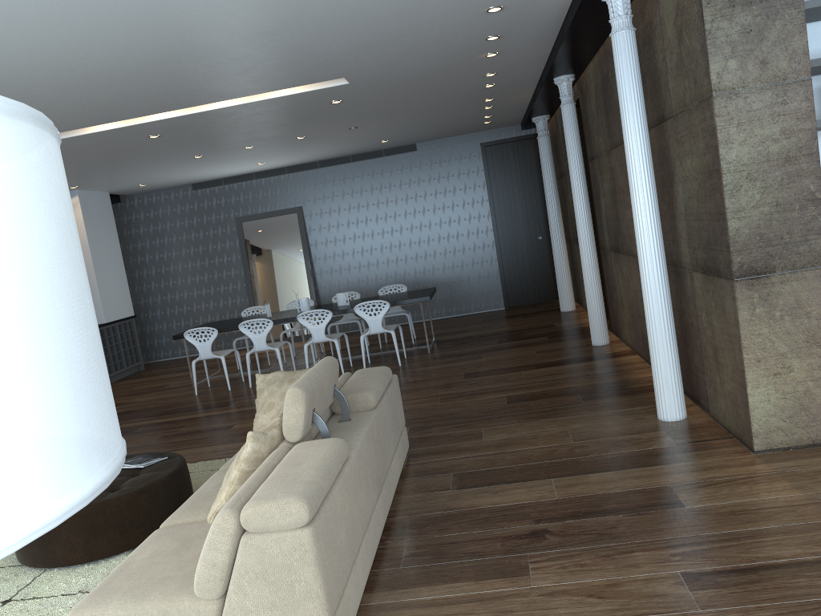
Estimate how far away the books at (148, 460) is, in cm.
463.3
